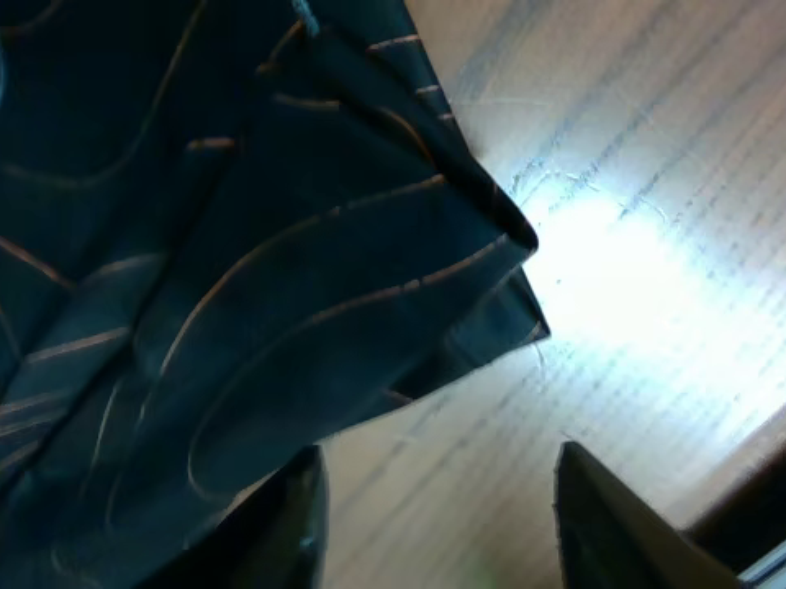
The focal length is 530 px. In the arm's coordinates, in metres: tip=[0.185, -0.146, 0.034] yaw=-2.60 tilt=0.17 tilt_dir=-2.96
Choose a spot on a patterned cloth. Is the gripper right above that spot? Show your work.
Patterned cloth: at (226, 242)
Spot straight below the gripper: (409, 335)
Offset right in the image ≈ -0.039 m
Offset up in the image ≈ 0.030 m
Image right, in the arm's axes = (cos(yaw), sin(yaw)) = (cos(-2.60), sin(-2.60)) = (-0.857, -0.516)
Image up, in the arm's axes = (-sin(yaw), cos(yaw)) = (0.516, -0.857)
Move = offset right · image right + offset up · image up = -0.039 · (-0.857, -0.516) + 0.030 · (0.516, -0.857) = (0.049, -0.006) m
Target = tip + move = (0.185, -0.146) + (0.049, -0.006) = (0.234, -0.152) m
Distance to move = √(0.049² + (-0.006)²) = 0.049 m
Lined up (within 0.02 m)? 0.049 ≥ 0.02, so no
